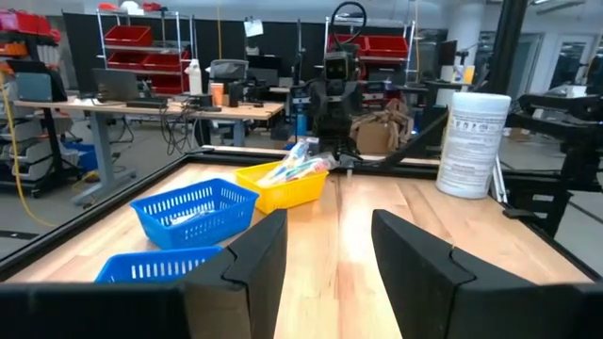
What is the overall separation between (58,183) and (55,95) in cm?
91.8

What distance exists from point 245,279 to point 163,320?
2.7cm

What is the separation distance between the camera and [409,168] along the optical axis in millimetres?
767

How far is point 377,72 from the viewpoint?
3.80 metres

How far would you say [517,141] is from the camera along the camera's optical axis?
4.55 metres

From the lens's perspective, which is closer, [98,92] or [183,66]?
[98,92]

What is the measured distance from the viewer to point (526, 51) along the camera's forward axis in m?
4.84

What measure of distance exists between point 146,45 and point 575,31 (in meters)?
6.43

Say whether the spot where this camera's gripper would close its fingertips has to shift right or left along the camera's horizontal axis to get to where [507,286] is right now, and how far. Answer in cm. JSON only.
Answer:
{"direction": "right", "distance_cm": 2.7}

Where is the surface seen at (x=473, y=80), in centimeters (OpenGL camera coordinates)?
(193.2, 104.8, -345.3)

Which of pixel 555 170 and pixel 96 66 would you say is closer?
pixel 555 170

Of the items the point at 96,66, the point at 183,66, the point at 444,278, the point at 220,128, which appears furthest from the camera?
the point at 96,66

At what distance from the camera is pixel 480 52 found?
12.949ft

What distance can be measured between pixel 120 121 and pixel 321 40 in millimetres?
3086

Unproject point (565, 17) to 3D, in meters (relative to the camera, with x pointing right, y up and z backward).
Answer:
(4.025, 2.384, -4.650)

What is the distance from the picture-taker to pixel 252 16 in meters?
4.44

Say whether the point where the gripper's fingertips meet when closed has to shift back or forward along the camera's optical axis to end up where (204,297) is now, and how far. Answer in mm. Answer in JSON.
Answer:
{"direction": "back", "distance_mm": 67}

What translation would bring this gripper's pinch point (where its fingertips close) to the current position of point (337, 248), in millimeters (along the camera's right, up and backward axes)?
(39, -91, -336)

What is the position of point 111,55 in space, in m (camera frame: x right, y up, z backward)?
(-2.803, 1.710, -4.401)

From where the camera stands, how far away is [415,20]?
408.5cm

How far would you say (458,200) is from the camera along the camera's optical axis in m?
0.64

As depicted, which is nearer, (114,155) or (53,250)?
(53,250)

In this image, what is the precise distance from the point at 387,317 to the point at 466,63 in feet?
14.08

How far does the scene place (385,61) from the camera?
3.76 m

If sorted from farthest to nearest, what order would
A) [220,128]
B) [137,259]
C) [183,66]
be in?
1. [183,66]
2. [220,128]
3. [137,259]

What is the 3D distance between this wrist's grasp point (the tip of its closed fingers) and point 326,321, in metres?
0.25

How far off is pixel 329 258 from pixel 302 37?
4.30 meters
